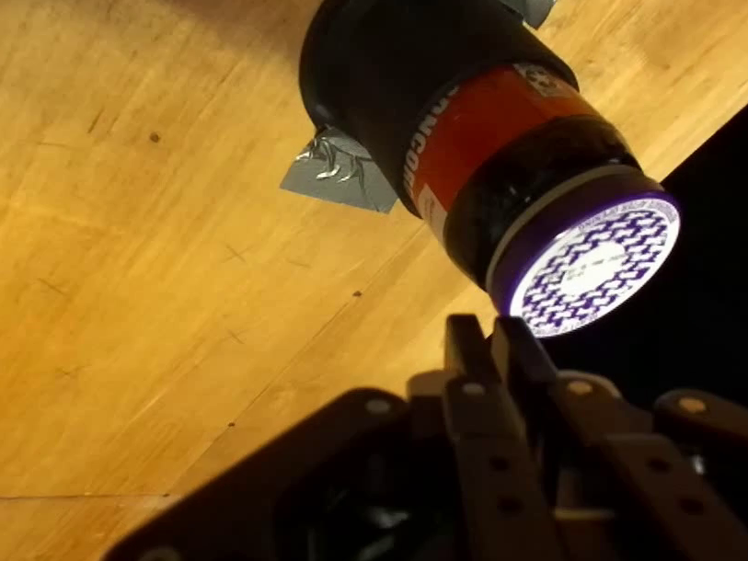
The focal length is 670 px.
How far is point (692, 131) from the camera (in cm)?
43.7
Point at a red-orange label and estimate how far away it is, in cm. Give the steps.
Position in the image: (513, 98)
Opposite edges: (410, 194), (555, 75)
Size in pixels = √((555 − 410)² + (194 − 75)²) = 188 px
Physical size ≈ 6.3 cm
Distance from the camera = focal length × physical size ÷ size in pixels = 670 × 6.3 ÷ 188 = 22.5 cm
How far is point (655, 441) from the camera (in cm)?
10.3
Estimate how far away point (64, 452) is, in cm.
40.5
